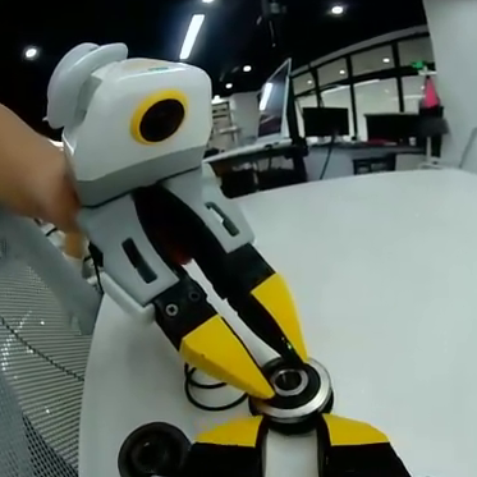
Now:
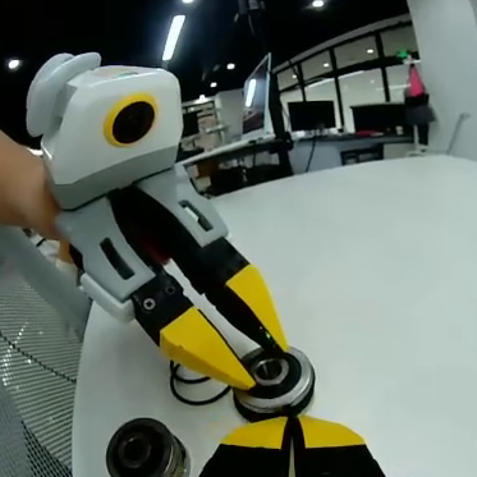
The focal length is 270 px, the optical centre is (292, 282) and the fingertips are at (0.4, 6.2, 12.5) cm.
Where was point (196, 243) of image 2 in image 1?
[221, 248]
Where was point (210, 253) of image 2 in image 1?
[235, 260]
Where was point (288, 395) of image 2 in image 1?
[307, 406]
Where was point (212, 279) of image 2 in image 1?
[236, 286]
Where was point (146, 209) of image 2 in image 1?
[171, 209]
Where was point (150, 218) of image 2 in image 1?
[174, 219]
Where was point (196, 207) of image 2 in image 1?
[222, 210]
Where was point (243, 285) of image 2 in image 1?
[268, 295]
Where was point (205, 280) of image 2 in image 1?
[227, 286]
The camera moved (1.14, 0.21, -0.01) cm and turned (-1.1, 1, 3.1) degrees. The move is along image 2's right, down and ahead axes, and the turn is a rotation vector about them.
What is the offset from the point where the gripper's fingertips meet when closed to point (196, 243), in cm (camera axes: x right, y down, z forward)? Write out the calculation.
Same point in image 1: (221, 248)
Lens distortion: too large to triangulate
Estimated depth ≈ 13.3 cm
Right of the camera ≈ -5.0 cm
Down from the camera ≈ -2.0 cm
From the fingertips = (right, down, depth) − fingertips = (-5.0, -2.0, 13.3) − (0.4, 6.2, 12.5) = (-5.4, -8.2, 0.8) cm
Between the fingers? no
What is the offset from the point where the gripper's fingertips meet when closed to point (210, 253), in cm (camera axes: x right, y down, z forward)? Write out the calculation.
Same point in image 1: (235, 260)
Lens distortion: too large to triangulate
Estimated depth ≈ 13.4 cm
Right of the camera = (x − centre x) × depth / focal length = (210 − 292) × 13.4 / 270 = -4.1 cm
Down from the camera = (y − centre y) × depth / focal length = (253 − 282) × 13.4 / 270 = -1.4 cm
From the fingertips = (right, down, depth) − fingertips = (-4.1, -1.4, 13.4) − (0.4, 6.2, 12.5) = (-4.5, -7.6, 0.9) cm
Between the fingers? no
